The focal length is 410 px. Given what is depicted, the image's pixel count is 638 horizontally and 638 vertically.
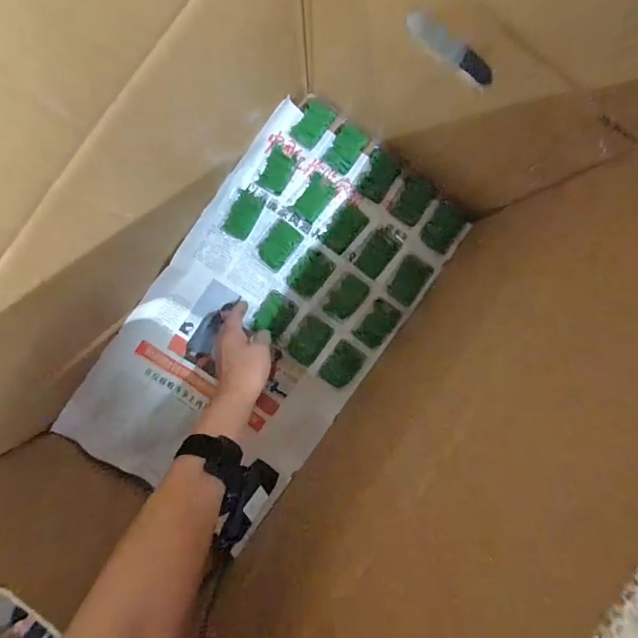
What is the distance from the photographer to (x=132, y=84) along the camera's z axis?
0.883ft

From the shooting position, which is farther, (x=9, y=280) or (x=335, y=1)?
(x=335, y=1)

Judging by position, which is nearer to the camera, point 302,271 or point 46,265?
point 46,265

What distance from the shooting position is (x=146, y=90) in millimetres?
282

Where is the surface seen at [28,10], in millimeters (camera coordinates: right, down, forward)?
(-137, -146, 183)

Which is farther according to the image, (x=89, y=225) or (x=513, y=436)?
(x=513, y=436)

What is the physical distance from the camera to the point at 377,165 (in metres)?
0.55

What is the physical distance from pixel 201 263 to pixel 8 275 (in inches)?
11.21

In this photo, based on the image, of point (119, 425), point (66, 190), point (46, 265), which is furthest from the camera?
point (119, 425)

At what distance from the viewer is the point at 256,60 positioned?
38.5cm

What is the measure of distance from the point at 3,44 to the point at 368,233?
1.398 feet

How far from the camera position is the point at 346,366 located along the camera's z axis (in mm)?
573

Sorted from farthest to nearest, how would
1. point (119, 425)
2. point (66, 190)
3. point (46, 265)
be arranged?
point (119, 425)
point (46, 265)
point (66, 190)

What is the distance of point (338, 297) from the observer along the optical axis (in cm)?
56.6

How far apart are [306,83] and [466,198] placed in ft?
0.87

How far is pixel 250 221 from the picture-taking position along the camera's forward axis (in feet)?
1.83

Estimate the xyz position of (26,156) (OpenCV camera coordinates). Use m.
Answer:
(-0.172, -0.096, 0.235)

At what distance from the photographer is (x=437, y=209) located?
1.793 ft

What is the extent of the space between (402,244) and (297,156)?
0.19 m

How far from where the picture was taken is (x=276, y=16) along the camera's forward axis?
36.3cm

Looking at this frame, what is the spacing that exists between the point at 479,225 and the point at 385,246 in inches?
4.95

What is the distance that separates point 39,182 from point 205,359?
1.159 ft

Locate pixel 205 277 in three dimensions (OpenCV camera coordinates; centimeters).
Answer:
(-15.7, -5.9, 56.8)
